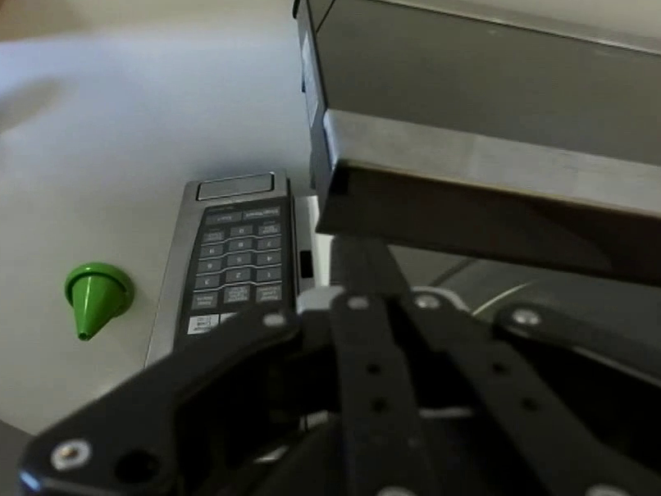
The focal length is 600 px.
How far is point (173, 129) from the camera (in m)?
0.522
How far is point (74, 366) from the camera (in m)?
0.692
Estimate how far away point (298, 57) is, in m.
0.482
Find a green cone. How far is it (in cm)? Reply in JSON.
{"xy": [98, 285], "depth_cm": 60.0}
